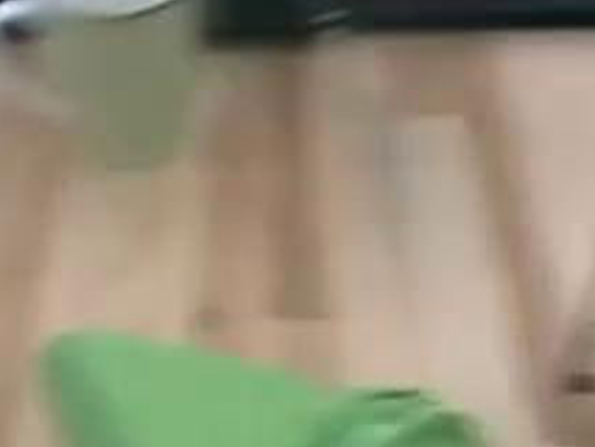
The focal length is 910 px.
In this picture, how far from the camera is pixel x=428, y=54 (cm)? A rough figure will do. 70 cm
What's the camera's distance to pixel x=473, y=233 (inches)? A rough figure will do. 22 in
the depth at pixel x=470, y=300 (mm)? 520 mm
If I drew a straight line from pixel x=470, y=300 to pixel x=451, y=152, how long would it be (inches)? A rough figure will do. 5 in
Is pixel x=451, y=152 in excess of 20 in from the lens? yes
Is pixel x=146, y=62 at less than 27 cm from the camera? no
